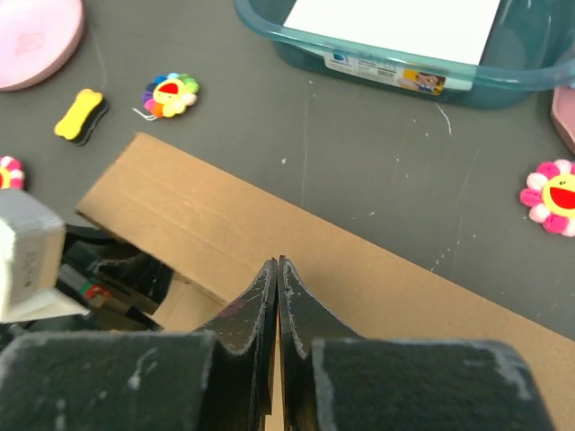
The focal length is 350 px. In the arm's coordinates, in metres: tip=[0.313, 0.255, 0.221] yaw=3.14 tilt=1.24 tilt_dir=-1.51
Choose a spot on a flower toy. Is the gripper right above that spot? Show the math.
Flower toy: at (550, 192)
Spot straight below the gripper: (320, 313)
Error right in the picture ≈ 0.216 m
Error up in the picture ≈ 0.101 m
Picture right, in the arm's axes = (cos(yaw), sin(yaw)) = (cos(3.14), sin(3.14)) = (-1.000, 0.002)
Picture up, in the arm's axes = (-sin(yaw), cos(yaw)) = (-0.002, -1.000)
Move = error right × picture right + error up × picture up = 0.216 × (-1.000, 0.002) + 0.101 × (-0.002, -1.000) = (-0.216, -0.101) m
Goal = tip + move = (0.313, 0.255) + (-0.216, -0.101) = (0.097, 0.154) m
Length of the move = √((-0.216)² + (-0.101)²) = 0.238 m
Lined up (within 0.02 m)? 0.238 ≥ 0.02, so no
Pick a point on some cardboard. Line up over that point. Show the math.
Cardboard: at (214, 226)
Spot straight below the gripper: (320, 313)
Error right in the picture ≈ -0.038 m
Error up in the picture ≈ 0.027 m
Picture right, in the arm's axes = (cos(yaw), sin(yaw)) = (cos(3.14), sin(3.14)) = (-1.000, 0.002)
Picture up, in the arm's axes = (-sin(yaw), cos(yaw)) = (-0.002, -1.000)
Move = error right × picture right + error up × picture up = -0.038 × (-1.000, 0.002) + 0.027 × (-0.002, -1.000) = (0.038, -0.027) m
Goal = tip + move = (0.313, 0.255) + (0.038, -0.027) = (0.351, 0.228) m
Length of the move = √(0.038² + (-0.027)²) = 0.047 m
Already lined up (within 0.02 m)? 0.047 ≥ 0.02, so no
